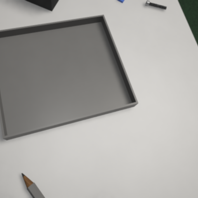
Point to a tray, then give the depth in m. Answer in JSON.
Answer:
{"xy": [57, 75], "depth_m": 0.239}

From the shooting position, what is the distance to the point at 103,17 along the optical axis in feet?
0.88

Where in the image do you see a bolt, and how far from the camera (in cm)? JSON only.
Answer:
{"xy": [155, 5], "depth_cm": 30.7}

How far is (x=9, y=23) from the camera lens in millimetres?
256

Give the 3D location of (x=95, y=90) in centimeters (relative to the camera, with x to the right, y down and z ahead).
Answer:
(-0.5, -1.1, 24.2)

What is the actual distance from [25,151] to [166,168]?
165 mm

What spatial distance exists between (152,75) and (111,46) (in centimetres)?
7.0

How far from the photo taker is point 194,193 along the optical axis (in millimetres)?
224

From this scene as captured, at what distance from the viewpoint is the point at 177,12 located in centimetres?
31.7

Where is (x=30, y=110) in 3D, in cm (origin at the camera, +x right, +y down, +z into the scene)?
(-8.1, 1.4, 21.8)

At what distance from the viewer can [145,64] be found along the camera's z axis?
272mm

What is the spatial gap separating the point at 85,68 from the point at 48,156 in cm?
12.0

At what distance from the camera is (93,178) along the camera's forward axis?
0.21 meters

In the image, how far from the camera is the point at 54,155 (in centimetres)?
21.0

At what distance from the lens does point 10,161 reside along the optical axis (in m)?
0.20

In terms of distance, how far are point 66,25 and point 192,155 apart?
23.8 centimetres
